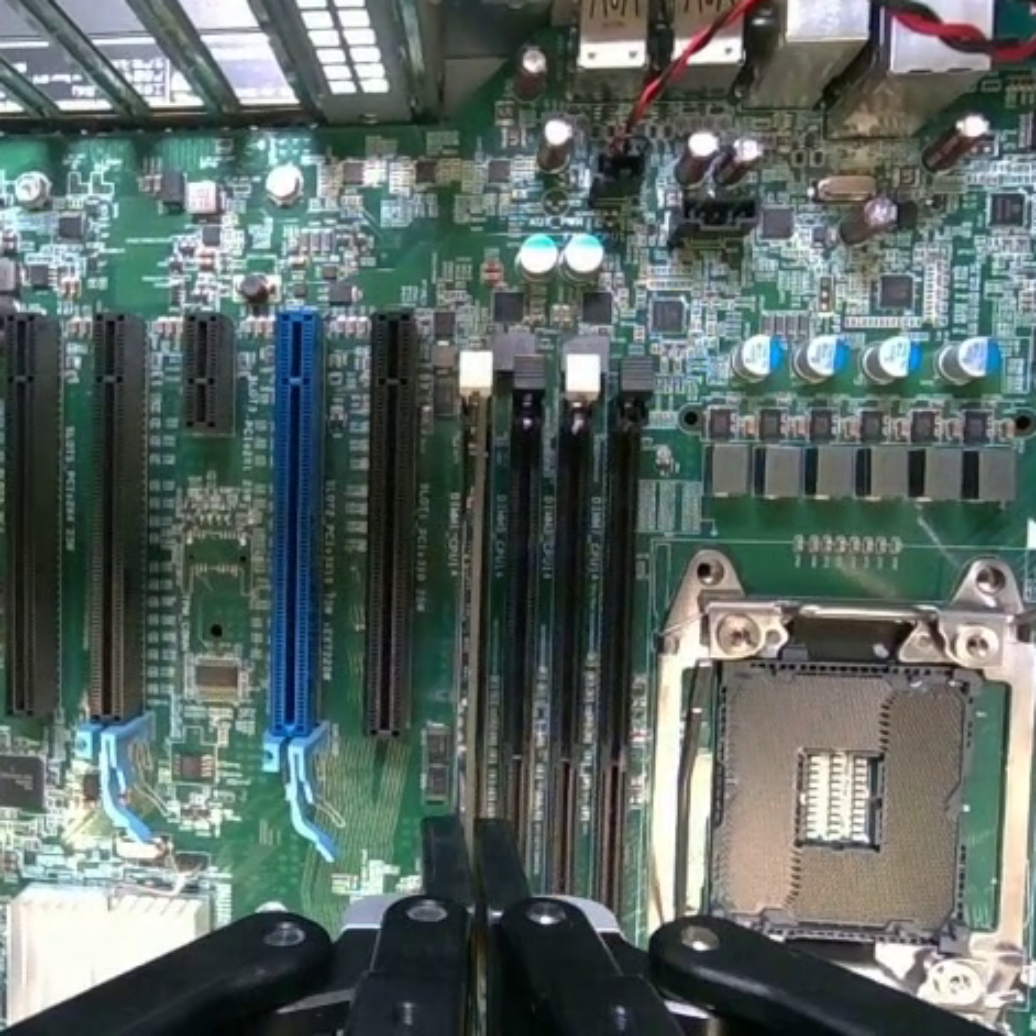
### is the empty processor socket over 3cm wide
yes

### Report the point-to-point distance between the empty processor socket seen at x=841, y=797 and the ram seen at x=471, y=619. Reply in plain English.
The segment joining the empty processor socket and the ram has a length of 9cm.

